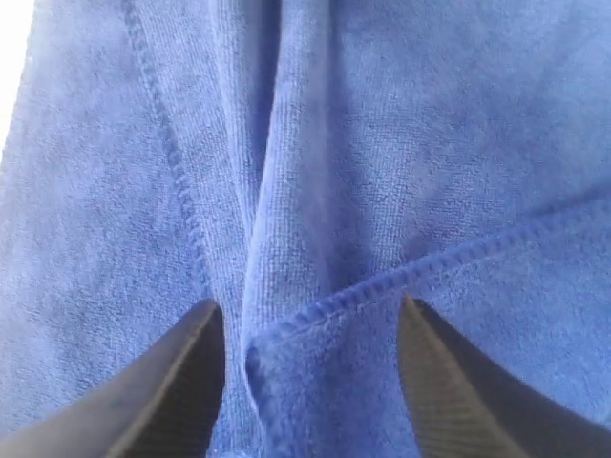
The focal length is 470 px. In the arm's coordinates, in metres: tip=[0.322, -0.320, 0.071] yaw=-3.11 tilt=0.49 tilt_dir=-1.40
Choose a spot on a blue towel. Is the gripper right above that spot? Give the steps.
Blue towel: pixel (458, 134)
Going straight down, the gripper lands at: (316, 317)
Error right in the image ≈ 0.050 m
Error up in the image ≈ 0.062 m
Image right, in the arm's axes = (cos(yaw), sin(yaw)) = (cos(-3.11), sin(-3.11)) = (-1.000, -0.032)
Image up, in the arm's axes = (-sin(yaw), cos(yaw)) = (0.032, -1.000)
Move = error right · image right + error up · image up = 0.050 · (-1.000, -0.032) + 0.062 · (0.032, -1.000) = (-0.048, -0.064) m
Goal = tip + move = (0.322, -0.320) + (-0.048, -0.064) = (0.274, -0.384) m
Distance to move = √((-0.048)² + (-0.064)²) = 0.080 m
Lined up (within 0.02 m)? 0.080 ≥ 0.02, so no
